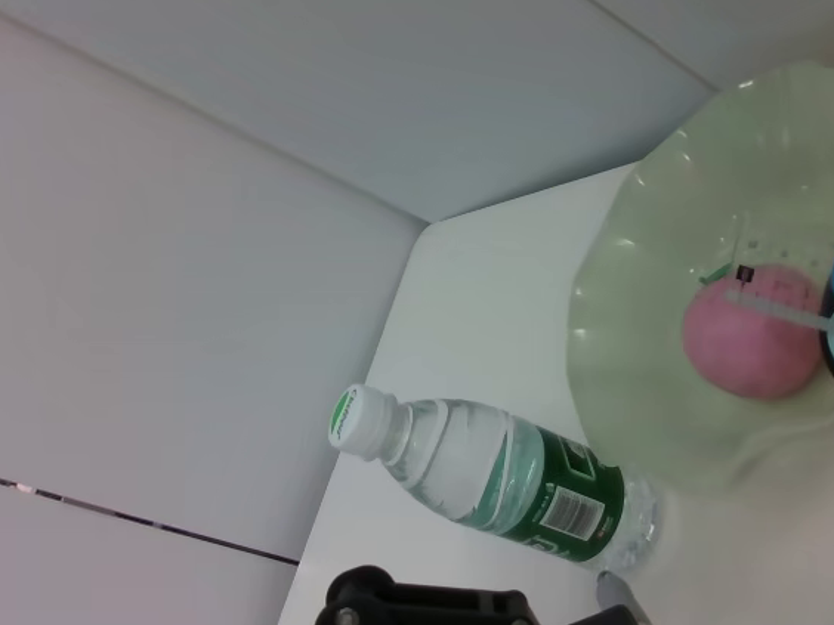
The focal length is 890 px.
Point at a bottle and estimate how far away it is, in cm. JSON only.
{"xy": [493, 473], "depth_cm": 42.3}
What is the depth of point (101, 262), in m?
0.763
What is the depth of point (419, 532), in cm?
67.0
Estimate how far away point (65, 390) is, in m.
0.753
